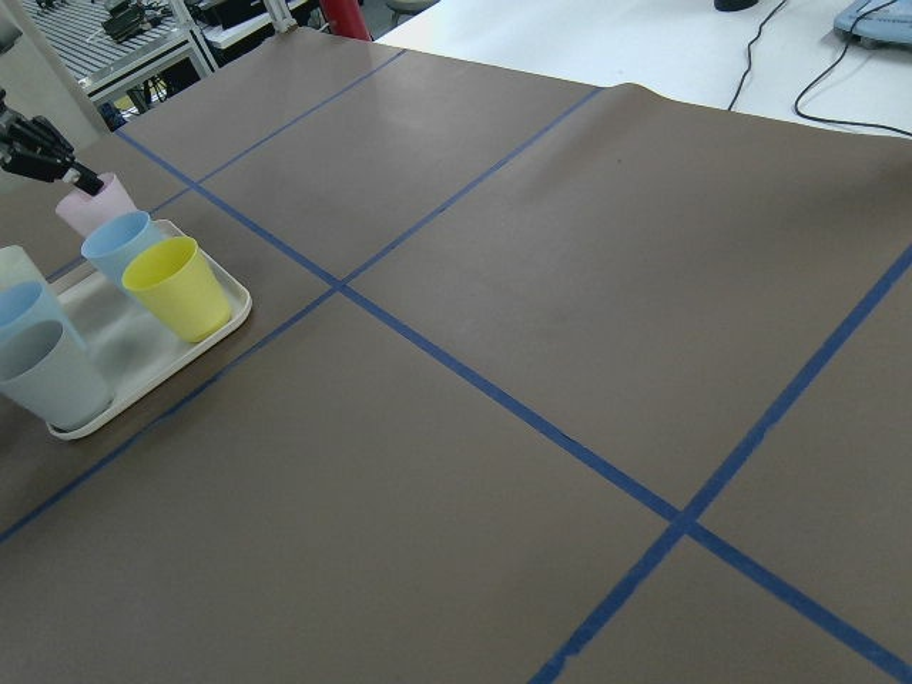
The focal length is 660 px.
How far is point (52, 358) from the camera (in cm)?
55.9
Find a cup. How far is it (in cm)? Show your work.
Location: (49, 376)
Edges: (14, 335), (82, 425)
Span in the image = √((82 - 14)² + (425 - 335)²) = 113 px
Physical span ≈ 10.1 cm
Distance = focal length · physical span / span in the image = 660 · 10.1 / 113 = 59.0 cm
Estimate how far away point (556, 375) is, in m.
0.49
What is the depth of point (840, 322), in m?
0.45
